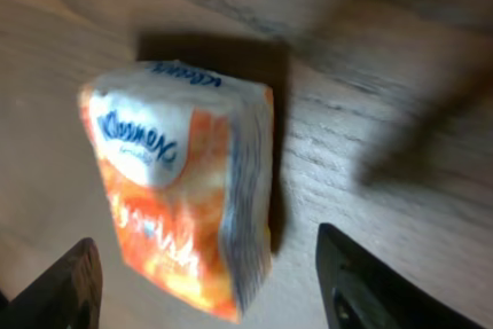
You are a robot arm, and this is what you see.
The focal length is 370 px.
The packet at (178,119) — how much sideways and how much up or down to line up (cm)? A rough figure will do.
0 cm left / 4 cm up
